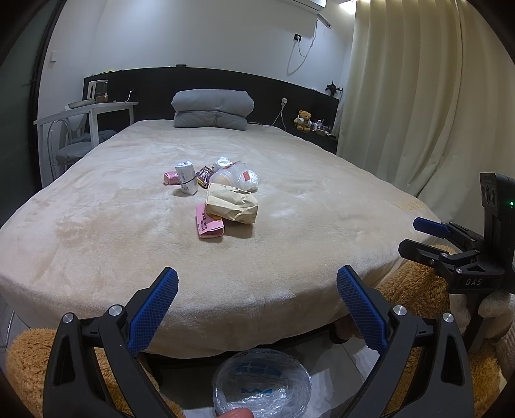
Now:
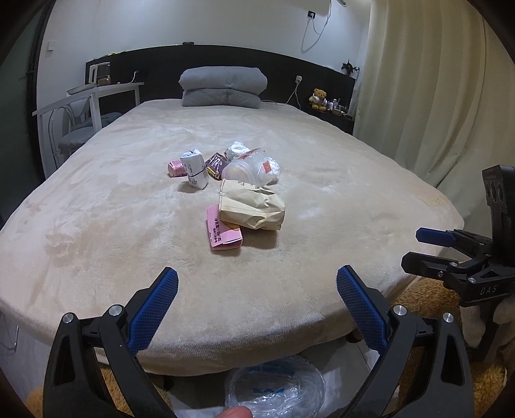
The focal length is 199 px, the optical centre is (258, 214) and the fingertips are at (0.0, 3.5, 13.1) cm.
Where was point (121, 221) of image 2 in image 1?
[125, 214]
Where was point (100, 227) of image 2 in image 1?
[107, 217]
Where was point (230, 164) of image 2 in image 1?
[216, 173]
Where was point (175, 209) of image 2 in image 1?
[170, 206]
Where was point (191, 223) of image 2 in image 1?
[183, 218]
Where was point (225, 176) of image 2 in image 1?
[211, 182]
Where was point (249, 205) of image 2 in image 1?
[229, 202]
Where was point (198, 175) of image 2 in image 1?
[190, 182]
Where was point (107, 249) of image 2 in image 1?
[112, 235]
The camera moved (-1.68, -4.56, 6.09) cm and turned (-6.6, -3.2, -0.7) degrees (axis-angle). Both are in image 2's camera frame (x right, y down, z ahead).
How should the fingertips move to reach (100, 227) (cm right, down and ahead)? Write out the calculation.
In image 1: (107, 217)
Lens distortion: too large to triangulate
Depth by eye ≈ 21.1 cm
Right of the camera ≈ -21.9 cm
Down from the camera ≈ 1.8 cm
Offset = (right, down, depth) − fingertips = (-21.9, 1.8, 21.1) − (0.0, 3.5, 13.1) = (-21.9, -1.7, 8.0) cm
Between the fingers? no
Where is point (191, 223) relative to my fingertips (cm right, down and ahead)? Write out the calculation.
In image 1: (183, 218)
Lens distortion: small
With the camera's turn undone = (183, 218) rotated by (6.6, 3.2, 0.7) degrees = (195, 194)
Disparity in y = 194 − 223 = -29 px
Pixels from centre = 194 − 214 = -20 px
Depth = (focal length × move down − pixels from centre × move ahead) ÷ disparity = (199 × (-4.56) − (-20) × 6.09) ÷ (-29) = (-907.44 − (-121.8)) ÷ (-29) = -785.64 ÷ (-29) = 27.1 cm
Right of the camera ≈ -9.5 cm
Down from the camera ≈ 1.3 cm
Offset = (right, down, depth) − fingertips = (-9.5, 1.3, 27.1) − (0.0, 3.5, 13.1) = (-9.5, -2.2, 14.0) cm
Between the fingers? no
